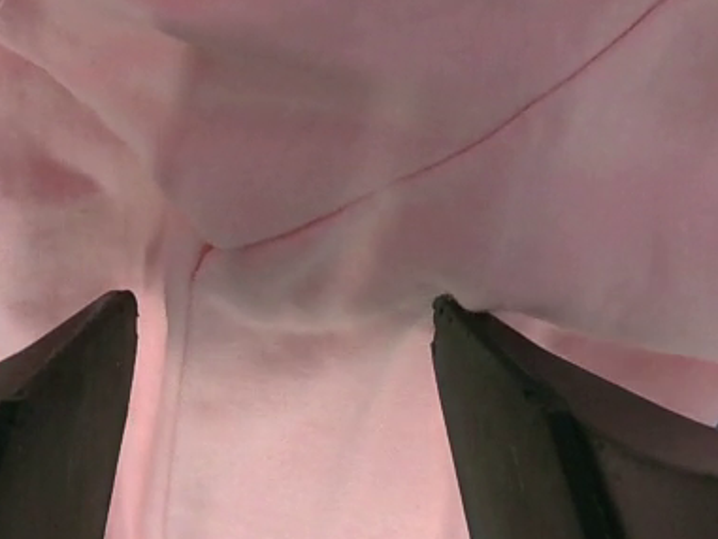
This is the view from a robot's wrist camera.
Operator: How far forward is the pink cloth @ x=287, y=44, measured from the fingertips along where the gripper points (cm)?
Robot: 2.2 centimeters
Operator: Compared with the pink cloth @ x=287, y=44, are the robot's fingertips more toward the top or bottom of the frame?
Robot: Bottom
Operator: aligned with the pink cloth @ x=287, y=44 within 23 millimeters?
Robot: No
